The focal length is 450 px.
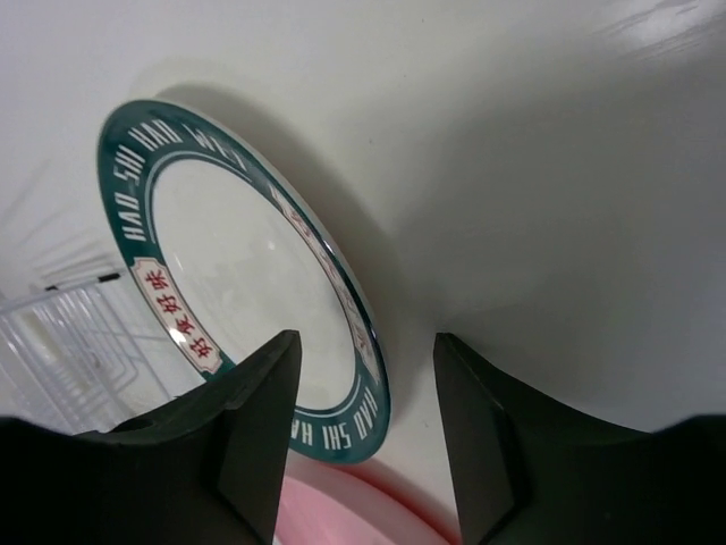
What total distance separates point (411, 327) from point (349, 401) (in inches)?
2.31

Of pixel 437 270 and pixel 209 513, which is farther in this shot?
pixel 437 270

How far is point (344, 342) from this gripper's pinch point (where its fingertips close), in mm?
34

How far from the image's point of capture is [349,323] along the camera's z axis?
16.6 cm

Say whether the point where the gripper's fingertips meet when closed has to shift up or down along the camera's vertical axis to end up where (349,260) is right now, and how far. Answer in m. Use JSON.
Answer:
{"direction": "up", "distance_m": 0.028}

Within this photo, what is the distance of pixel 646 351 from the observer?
10.5cm

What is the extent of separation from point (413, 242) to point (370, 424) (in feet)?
0.275

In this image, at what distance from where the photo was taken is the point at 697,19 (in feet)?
0.235

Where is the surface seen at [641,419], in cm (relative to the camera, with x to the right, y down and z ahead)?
(7.1, 3.7, 11.6)

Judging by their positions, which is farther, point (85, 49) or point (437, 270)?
point (85, 49)

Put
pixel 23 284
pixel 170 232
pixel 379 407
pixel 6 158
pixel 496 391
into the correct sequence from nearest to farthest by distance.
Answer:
pixel 496 391
pixel 379 407
pixel 170 232
pixel 6 158
pixel 23 284

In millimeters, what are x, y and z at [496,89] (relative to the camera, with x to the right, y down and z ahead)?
(27, -41, 96)

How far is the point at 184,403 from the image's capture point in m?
0.087

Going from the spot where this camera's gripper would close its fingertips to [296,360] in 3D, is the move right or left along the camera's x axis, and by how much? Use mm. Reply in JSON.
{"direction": "left", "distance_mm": 21}

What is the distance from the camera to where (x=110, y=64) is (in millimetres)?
187

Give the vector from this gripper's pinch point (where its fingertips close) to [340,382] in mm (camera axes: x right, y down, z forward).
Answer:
(-11, 24, 48)

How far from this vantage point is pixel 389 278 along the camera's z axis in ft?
0.486

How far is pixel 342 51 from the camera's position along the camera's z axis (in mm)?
115

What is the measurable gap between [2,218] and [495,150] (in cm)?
57.0

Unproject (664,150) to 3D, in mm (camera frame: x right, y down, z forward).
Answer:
(55, -24, 83)

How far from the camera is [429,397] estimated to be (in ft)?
0.551

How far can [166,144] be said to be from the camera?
0.175m

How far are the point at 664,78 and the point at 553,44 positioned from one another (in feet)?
0.068

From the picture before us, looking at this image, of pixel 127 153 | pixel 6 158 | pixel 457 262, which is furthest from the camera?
pixel 6 158

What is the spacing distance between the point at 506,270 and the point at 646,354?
3.8 centimetres

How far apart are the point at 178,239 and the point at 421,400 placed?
142 mm

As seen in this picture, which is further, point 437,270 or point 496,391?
point 437,270
